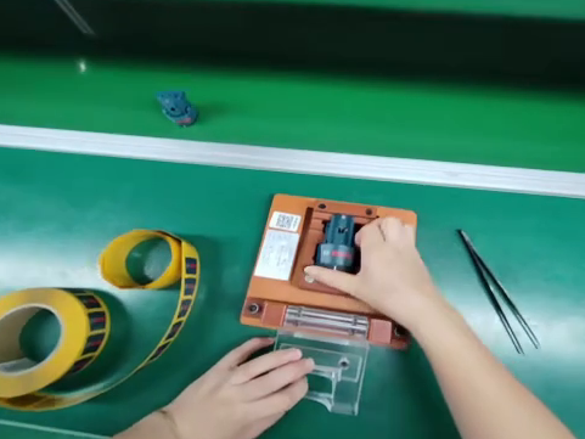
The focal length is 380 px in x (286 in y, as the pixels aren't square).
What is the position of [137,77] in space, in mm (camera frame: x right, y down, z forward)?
(-478, -577, 1090)

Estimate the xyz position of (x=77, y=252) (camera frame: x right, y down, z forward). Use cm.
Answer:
(-28.1, 5.2, 53.4)

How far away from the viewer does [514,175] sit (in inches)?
19.10

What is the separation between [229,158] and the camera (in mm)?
513

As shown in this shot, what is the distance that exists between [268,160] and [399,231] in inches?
8.37

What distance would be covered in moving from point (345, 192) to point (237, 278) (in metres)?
0.197

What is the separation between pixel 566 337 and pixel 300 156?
420mm

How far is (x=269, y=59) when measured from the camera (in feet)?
3.473

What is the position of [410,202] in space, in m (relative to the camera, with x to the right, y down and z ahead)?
(0.153, -0.031, 0.503)

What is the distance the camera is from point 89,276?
52.7cm

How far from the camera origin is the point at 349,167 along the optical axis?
1.696 feet

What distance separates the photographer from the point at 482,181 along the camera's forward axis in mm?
486

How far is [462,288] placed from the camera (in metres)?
0.501

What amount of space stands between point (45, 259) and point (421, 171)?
51.7 cm

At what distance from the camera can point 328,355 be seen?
0.449m

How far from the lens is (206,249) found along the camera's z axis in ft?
1.718
